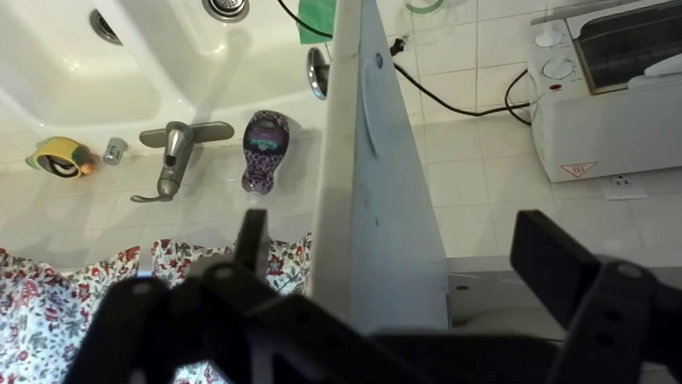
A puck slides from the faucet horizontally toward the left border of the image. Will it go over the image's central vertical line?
no
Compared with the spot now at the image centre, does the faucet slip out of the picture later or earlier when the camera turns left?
later
